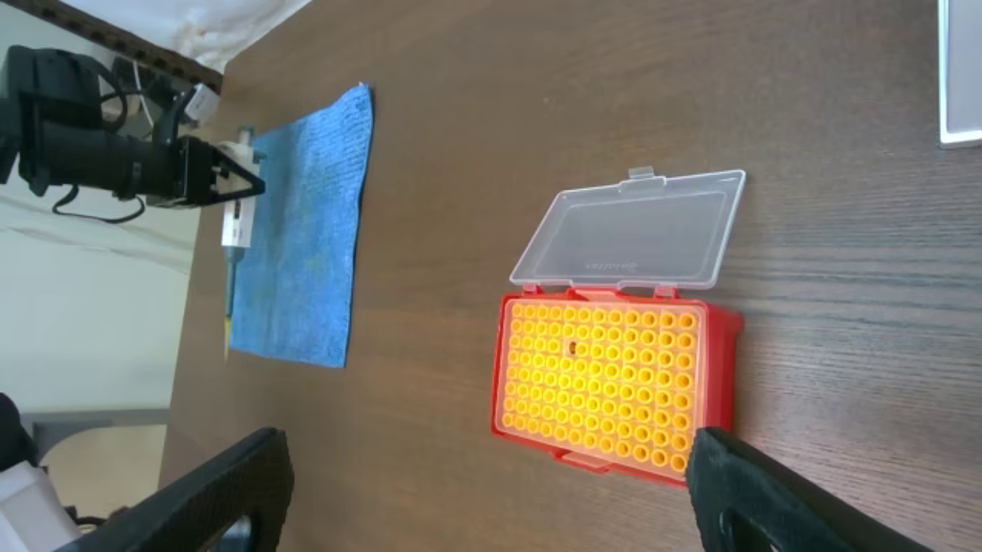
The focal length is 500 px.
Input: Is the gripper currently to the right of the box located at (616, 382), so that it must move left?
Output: No.
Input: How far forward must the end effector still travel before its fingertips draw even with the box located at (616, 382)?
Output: About 125 millimetres.
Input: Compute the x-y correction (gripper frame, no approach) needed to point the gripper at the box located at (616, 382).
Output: Right 60 millimetres, down 84 millimetres.
